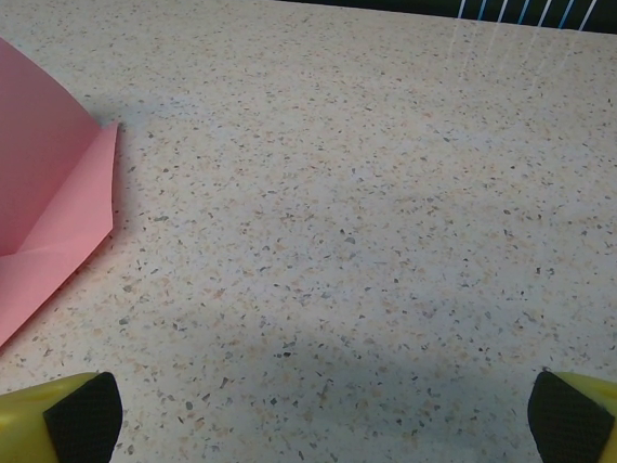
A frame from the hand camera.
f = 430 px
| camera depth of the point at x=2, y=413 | 0.07 meters. |
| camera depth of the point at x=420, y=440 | 0.16 meters. |
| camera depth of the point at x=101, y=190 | 0.23 meters. |
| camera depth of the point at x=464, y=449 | 0.16 meters. |
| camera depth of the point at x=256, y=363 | 0.18 meters. |
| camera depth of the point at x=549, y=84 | 0.32 meters. |
